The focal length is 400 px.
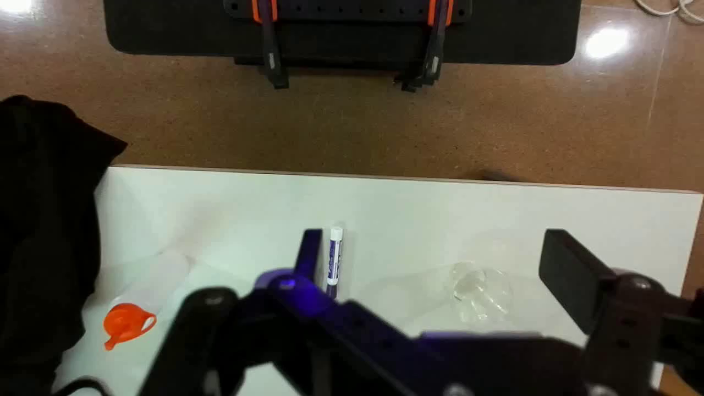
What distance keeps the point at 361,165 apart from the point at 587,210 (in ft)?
2.993

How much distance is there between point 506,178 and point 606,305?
155.0 cm

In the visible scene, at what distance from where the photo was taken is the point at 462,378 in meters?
0.073

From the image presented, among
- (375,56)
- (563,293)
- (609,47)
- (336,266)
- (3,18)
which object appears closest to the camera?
(563,293)

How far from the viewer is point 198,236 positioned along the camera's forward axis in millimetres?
626

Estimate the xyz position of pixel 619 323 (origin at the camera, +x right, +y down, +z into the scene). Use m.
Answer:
(0.060, 0.028, 0.091)

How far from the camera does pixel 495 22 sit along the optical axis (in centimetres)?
58.5

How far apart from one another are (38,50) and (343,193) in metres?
1.357

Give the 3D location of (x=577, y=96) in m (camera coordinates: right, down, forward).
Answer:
(0.842, -0.391, 1.527)

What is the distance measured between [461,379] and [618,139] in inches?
71.80

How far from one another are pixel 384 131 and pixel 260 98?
0.458 m

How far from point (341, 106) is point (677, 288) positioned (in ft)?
3.551

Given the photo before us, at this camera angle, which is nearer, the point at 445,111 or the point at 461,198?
the point at 461,198

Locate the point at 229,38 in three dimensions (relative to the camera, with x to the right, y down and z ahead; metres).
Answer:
(-0.175, -0.226, 0.565)

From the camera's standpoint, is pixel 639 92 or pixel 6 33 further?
pixel 639 92

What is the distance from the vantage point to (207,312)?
0.332 ft

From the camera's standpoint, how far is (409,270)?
26.39 inches

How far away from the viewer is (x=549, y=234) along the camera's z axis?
0.154 m

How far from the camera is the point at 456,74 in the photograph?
147.4cm

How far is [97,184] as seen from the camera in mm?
583

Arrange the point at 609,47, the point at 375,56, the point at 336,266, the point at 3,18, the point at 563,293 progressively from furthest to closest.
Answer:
the point at 609,47
the point at 3,18
the point at 336,266
the point at 375,56
the point at 563,293

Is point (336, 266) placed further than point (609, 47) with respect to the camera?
No

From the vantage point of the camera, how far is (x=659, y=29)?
4.929 feet
